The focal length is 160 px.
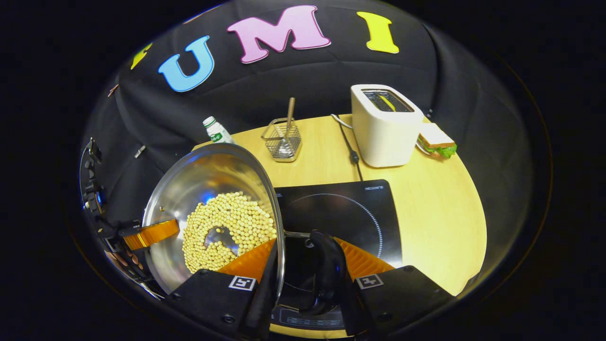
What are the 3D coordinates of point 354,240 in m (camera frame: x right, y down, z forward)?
(0.082, 0.119, 0.215)

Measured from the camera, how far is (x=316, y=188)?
0.295 metres

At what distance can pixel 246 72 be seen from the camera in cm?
48.4

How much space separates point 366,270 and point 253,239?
130mm

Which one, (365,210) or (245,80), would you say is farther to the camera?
(245,80)

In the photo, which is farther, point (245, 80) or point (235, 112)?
point (235, 112)

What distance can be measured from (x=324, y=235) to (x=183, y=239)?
22.4 centimetres

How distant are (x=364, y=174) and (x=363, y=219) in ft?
0.502

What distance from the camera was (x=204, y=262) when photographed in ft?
0.473

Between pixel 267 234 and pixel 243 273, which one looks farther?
pixel 267 234

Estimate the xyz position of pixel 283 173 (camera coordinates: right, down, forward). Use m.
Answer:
(-0.054, -0.008, 0.418)

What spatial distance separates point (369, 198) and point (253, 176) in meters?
0.203

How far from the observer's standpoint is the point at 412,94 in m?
0.548

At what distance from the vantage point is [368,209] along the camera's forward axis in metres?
0.244

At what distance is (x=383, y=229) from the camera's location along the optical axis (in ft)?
0.698

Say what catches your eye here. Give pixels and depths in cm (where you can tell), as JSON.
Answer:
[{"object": "pot", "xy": [213, 213], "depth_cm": 19.0}, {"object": "worktop", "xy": [440, 208]}, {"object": "induction cooktop", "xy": [341, 213], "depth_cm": 25.2}]

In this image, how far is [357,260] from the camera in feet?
0.280

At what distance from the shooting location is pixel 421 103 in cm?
58.1
